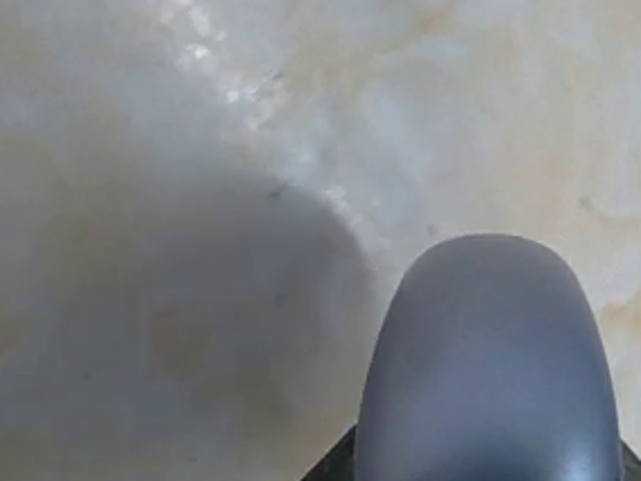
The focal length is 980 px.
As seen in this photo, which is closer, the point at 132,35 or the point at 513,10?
the point at 132,35

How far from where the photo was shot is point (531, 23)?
16.3 centimetres

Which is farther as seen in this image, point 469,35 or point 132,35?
point 469,35

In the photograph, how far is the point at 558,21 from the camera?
0.17 meters

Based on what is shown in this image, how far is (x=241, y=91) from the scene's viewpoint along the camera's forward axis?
140 millimetres

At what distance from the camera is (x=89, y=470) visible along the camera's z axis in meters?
0.14

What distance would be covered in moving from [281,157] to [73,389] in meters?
0.04

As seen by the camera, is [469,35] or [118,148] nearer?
[118,148]

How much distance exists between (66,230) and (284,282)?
3.2cm

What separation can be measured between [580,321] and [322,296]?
2.18 inches

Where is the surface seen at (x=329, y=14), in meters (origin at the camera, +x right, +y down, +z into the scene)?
(0.002, -0.032, 0.145)

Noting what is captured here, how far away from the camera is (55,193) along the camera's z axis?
0.13 metres

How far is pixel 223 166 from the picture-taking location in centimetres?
14.1

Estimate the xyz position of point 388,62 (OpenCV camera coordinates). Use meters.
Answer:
(0.011, -0.027, 0.151)

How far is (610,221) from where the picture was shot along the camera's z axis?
0.18 m

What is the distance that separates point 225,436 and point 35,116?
52mm

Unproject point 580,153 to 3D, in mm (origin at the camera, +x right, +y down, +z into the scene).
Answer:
(47, -16, 173)

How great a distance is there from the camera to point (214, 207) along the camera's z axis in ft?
0.46

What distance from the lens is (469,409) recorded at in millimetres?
94
